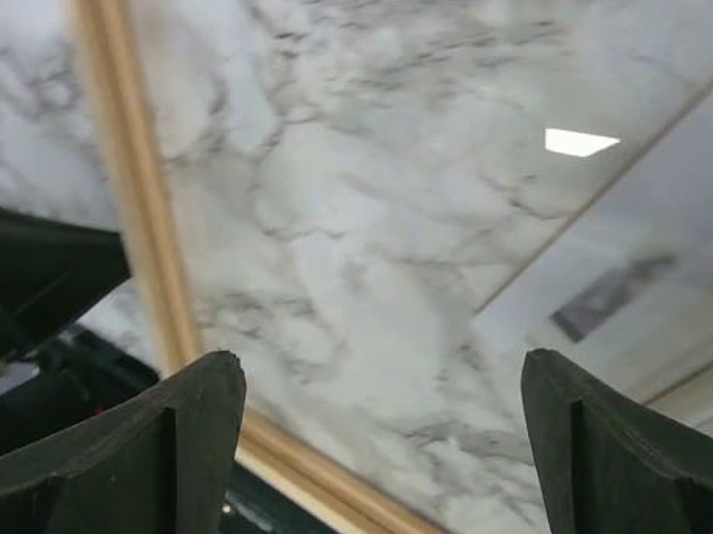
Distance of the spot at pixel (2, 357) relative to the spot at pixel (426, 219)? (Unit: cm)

23.1 cm

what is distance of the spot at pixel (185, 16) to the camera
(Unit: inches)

10.3 in

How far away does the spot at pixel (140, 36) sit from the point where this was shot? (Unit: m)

0.289 m

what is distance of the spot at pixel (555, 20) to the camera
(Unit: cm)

16.0 cm

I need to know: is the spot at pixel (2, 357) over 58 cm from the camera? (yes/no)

no

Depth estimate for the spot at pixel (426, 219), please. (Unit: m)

0.219 m

